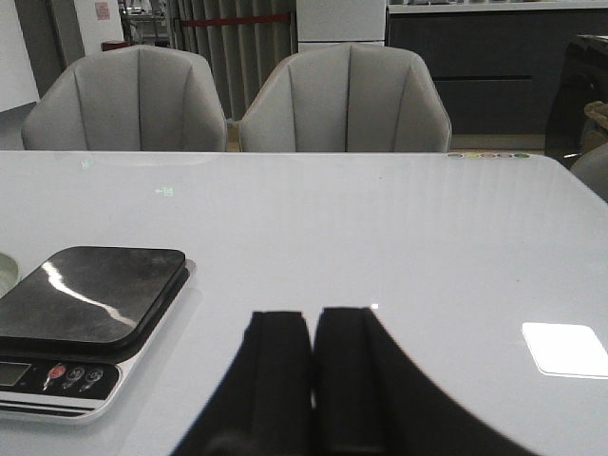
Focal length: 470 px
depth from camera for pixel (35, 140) 111.6 centimetres
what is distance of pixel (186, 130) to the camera 115.1 centimetres
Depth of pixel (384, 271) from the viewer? 49.3 centimetres
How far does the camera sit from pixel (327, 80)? 114.5 centimetres
